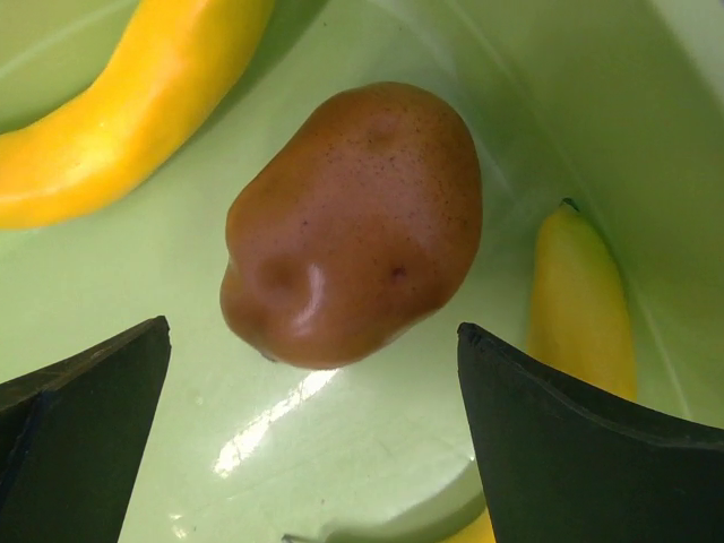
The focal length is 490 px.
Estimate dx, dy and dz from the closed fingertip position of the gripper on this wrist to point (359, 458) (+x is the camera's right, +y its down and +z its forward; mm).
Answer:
(15, 53, 38)

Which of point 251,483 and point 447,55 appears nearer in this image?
point 447,55

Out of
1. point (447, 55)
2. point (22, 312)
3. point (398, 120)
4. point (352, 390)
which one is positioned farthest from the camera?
point (22, 312)

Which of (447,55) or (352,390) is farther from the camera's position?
(352,390)

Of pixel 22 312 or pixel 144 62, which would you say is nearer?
pixel 144 62

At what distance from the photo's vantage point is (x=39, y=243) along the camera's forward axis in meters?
0.197

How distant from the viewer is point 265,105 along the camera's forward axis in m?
0.172

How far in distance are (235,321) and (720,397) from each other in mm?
133

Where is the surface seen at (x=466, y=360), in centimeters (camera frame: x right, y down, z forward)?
(2.8, 2.4, 13.7)

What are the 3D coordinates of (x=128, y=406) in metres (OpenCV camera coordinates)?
(-0.057, 0.033, 0.115)

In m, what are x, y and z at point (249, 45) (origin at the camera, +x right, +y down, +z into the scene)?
(-0.033, -0.067, 0.143)

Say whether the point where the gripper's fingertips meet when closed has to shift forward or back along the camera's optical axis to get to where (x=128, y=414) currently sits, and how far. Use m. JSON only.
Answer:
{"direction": "back", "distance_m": 0.033}

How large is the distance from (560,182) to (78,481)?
145mm

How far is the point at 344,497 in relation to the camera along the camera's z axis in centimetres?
19.1

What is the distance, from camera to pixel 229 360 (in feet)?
0.624

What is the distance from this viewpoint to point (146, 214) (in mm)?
187

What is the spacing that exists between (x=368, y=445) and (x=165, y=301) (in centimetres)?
9.7

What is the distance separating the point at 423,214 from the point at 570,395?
5.5 cm

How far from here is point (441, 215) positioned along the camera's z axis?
12.6 cm

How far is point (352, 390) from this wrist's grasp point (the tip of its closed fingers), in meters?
0.045

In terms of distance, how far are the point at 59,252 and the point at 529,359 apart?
0.186 meters

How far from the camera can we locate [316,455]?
19.0 cm

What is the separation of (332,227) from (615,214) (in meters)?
0.077

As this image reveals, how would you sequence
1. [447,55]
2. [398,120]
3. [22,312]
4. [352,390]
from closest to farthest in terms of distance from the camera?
[398,120]
[447,55]
[352,390]
[22,312]

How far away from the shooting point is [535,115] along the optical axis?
0.145 meters

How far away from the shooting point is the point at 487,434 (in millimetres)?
120

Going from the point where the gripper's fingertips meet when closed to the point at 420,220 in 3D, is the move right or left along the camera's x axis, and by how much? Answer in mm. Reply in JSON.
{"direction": "right", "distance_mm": 30}
